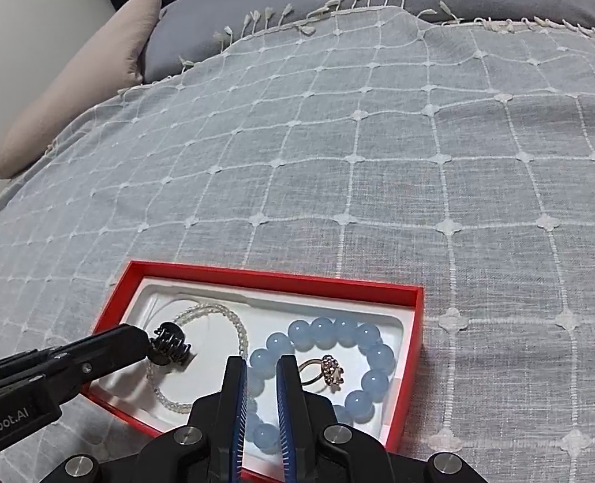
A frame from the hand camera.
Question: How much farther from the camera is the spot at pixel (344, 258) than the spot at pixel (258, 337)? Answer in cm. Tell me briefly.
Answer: Around 5.8 cm deeper.

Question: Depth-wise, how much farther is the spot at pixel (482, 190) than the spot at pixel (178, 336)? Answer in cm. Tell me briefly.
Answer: Approximately 5.2 cm.

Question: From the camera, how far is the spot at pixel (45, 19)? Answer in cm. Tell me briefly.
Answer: I'd estimate 127.3 cm.

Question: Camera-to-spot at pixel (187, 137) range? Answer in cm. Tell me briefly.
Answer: The spot at pixel (187, 137) sits about 43.8 cm away.

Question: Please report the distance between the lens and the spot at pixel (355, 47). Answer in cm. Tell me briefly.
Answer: Depth: 46.7 cm.

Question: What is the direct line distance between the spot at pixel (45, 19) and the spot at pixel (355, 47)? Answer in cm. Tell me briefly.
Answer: Straight line: 186.8 cm.

